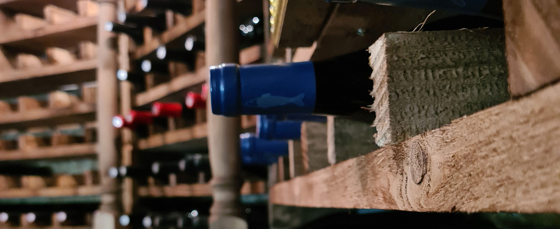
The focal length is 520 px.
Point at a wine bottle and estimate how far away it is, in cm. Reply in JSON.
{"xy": [293, 86], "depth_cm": 31.2}
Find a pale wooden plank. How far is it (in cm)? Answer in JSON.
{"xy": [434, 79], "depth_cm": 26.0}
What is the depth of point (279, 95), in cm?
30.6
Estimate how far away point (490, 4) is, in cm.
26.6
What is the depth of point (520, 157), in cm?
17.4
